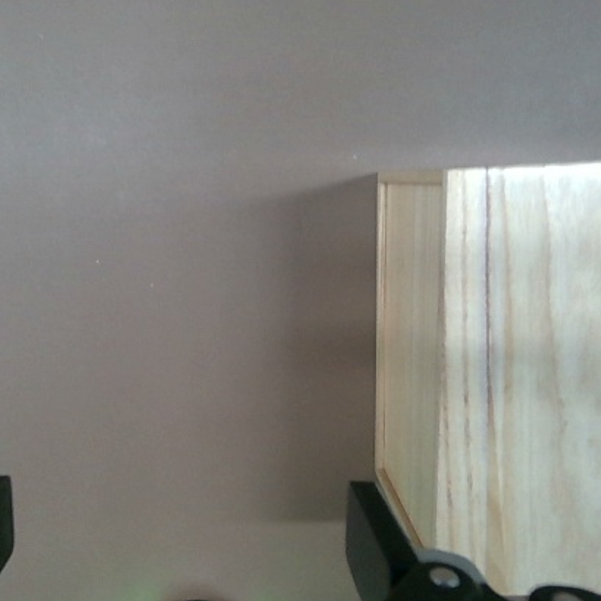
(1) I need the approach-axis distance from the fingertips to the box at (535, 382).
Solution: 25.8 centimeters
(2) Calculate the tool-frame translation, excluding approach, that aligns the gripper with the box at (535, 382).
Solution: 24.9 centimeters right, 2.3 centimeters down
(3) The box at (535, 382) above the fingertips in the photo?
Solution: yes
